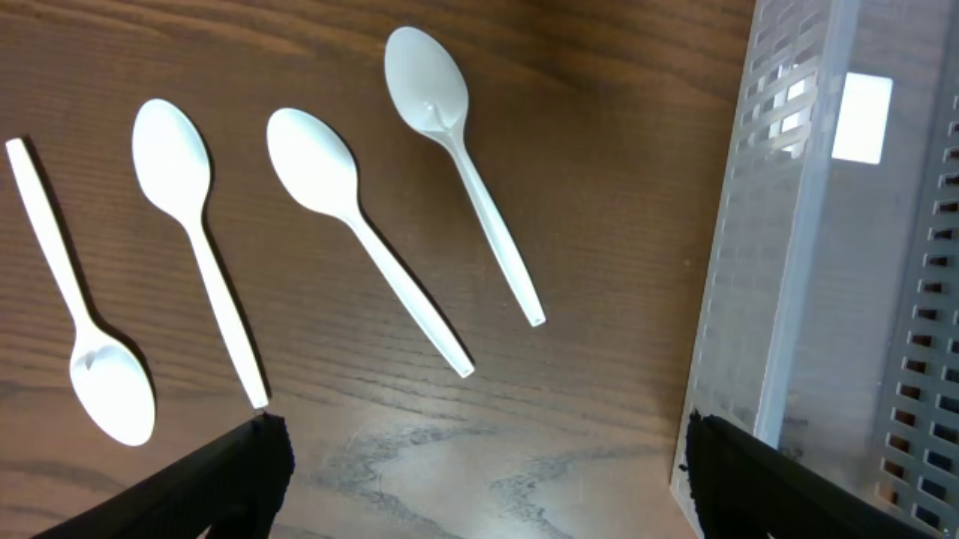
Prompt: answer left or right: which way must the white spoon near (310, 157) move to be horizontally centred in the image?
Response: Right.

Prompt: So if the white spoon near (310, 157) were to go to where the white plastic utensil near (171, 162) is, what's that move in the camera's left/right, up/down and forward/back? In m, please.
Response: 0.072 m to the left, 0.002 m down, 0.001 m back.

